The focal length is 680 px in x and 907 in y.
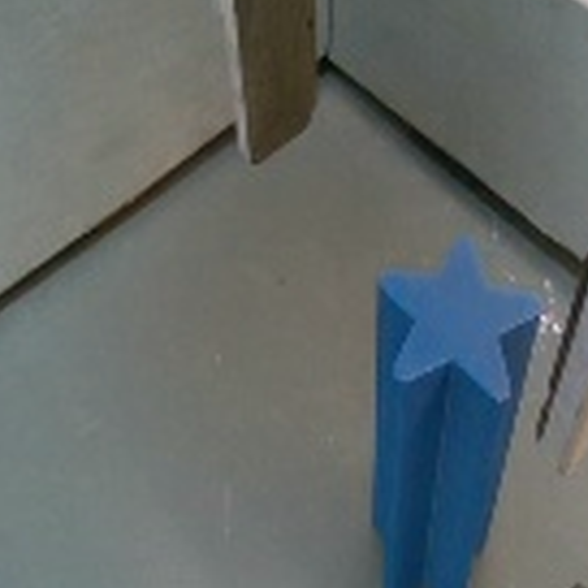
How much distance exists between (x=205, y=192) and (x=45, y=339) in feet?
0.317

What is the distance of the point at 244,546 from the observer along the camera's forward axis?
0.830 feet

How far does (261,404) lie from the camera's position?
0.288 meters

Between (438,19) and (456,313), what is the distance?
218 millimetres

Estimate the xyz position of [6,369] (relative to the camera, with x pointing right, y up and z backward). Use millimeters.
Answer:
(-125, -26, -309)

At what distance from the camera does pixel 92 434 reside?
286mm

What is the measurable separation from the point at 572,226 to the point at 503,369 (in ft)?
0.558

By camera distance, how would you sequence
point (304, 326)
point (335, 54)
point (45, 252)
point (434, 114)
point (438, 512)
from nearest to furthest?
1. point (438, 512)
2. point (304, 326)
3. point (45, 252)
4. point (434, 114)
5. point (335, 54)

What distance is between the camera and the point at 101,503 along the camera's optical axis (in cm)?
26.8

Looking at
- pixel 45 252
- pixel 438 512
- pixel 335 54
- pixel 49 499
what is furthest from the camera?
pixel 335 54

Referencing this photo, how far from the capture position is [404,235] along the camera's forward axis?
1.097ft

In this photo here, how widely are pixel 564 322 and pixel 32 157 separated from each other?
25.0 cm

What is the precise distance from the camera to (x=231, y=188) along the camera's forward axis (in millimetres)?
361

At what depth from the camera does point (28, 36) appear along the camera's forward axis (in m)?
0.331

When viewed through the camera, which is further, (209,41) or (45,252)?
(209,41)

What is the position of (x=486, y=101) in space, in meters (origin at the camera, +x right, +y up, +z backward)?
(0.097, 0.072, -0.340)

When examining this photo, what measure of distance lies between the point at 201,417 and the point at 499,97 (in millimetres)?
186

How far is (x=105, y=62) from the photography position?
346mm

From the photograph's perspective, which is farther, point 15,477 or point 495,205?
point 495,205

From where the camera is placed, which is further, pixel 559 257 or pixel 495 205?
pixel 495 205

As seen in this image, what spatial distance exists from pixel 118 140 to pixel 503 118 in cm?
18.9

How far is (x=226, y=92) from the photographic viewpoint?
14.78 inches

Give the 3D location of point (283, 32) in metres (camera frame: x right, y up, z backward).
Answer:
(-0.002, 0.037, -0.135)
